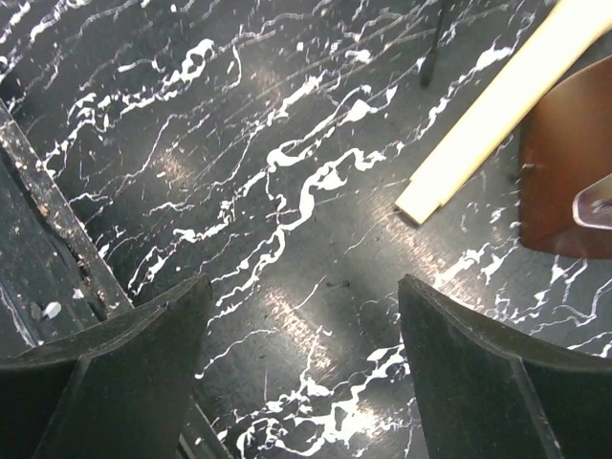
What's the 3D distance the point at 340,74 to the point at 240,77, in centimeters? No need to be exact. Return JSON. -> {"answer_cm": 9}
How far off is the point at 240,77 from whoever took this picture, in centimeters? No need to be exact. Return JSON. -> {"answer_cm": 33}
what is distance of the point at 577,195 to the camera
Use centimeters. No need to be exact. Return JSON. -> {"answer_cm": 20}
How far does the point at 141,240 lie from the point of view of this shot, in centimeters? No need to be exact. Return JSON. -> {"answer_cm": 33}
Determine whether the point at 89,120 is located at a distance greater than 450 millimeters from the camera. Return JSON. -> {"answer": false}
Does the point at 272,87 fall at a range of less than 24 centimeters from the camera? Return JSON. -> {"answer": false}
